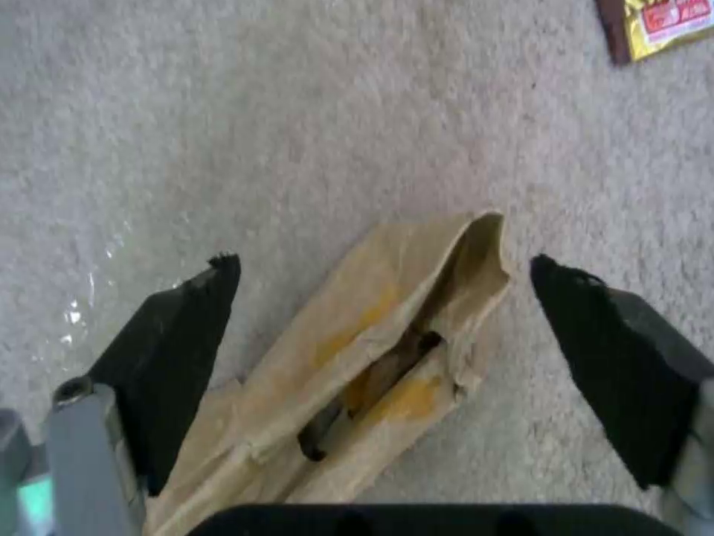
<question>How much distance separates the camera from point (222, 237)? (in metres)</question>
<answer>0.172 metres</answer>
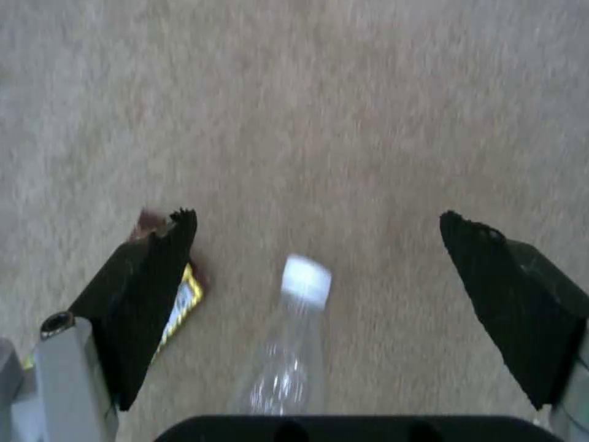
<question>How much distance separates the camera from point (573, 365)? (in metres)</question>
<answer>0.069 metres</answer>
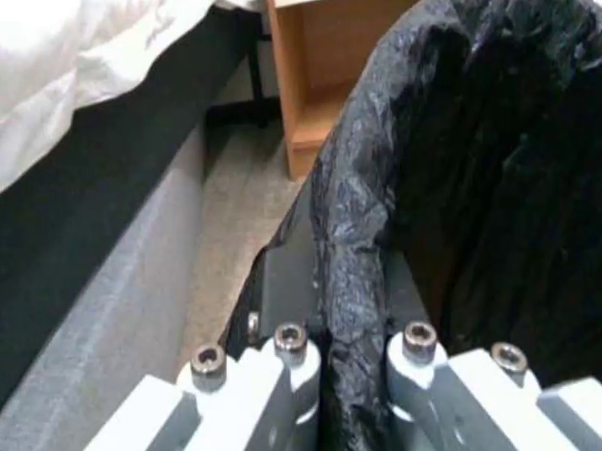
<question>How much distance separates the camera from point (472, 308)? (in metres)</question>
<answer>0.212 metres</answer>
